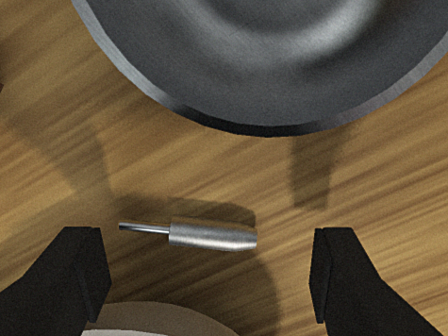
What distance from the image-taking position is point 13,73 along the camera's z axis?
0.109m

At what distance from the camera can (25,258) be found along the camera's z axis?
145 mm

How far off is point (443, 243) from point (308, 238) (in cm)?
4.8

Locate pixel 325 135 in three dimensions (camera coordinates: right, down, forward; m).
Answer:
(0.032, -0.010, 0.111)

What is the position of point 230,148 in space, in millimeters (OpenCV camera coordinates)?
(2, -6, 116)

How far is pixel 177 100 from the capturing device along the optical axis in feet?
0.275

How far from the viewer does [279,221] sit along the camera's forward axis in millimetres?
128

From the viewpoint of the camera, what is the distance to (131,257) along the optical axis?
0.141 metres

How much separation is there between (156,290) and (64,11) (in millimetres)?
105

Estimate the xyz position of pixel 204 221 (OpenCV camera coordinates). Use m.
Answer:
(-0.006, 0.018, 0.123)

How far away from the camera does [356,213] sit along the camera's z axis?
12.4 centimetres

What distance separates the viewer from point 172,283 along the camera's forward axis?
146 mm

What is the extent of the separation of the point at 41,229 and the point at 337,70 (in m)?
0.116

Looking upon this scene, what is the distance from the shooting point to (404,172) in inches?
4.55

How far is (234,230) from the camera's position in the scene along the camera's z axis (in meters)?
0.122
